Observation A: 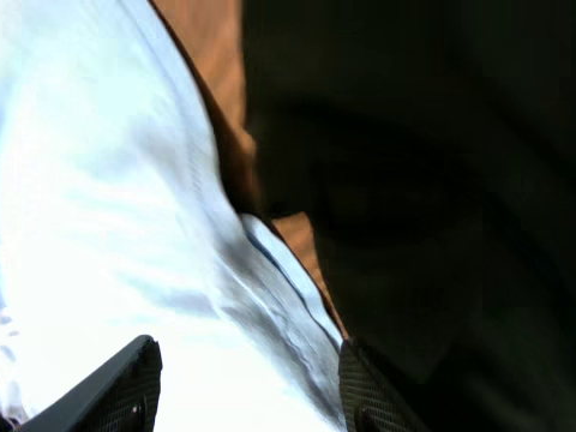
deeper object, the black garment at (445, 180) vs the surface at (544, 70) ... The black garment at (445, 180).
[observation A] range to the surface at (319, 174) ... 13.1cm.
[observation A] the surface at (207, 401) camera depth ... 25.2cm.
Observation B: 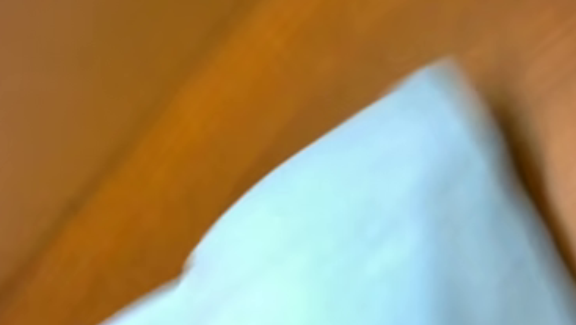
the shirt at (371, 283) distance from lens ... 26.6cm.
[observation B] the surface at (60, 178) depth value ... 40.5cm.
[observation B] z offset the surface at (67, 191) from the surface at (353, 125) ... 14.0cm.
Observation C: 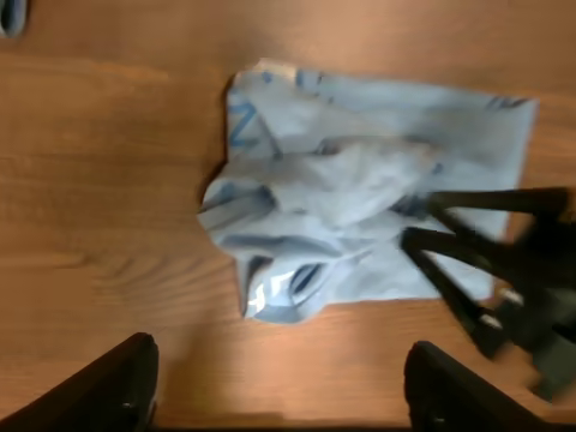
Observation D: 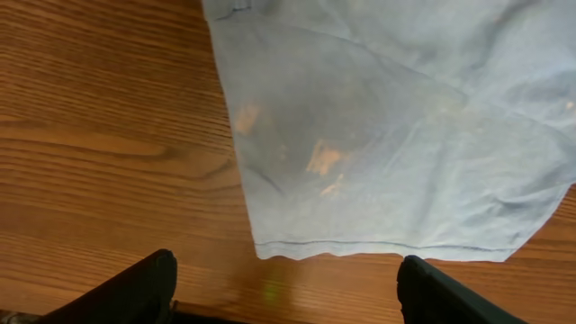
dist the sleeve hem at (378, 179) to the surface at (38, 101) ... 21.3cm.
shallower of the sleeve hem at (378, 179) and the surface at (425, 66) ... The surface at (425, 66).
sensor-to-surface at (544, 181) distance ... 17.9cm.
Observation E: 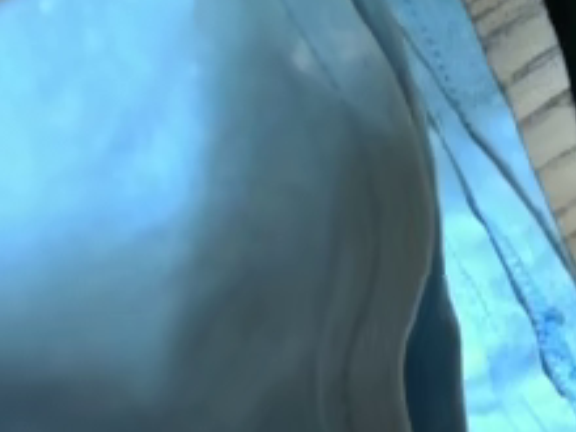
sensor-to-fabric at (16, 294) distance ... 19.5cm.
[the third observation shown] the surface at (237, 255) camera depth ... 31.6cm.
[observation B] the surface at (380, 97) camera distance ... 27.6cm.
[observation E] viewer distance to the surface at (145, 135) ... 17.1cm.
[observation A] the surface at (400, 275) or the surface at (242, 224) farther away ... The surface at (242, 224).
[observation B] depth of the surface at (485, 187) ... 23.5cm.
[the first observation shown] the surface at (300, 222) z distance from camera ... 14.3cm.
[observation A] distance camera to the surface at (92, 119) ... 16.6cm.
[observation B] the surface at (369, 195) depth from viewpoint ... 27.2cm.
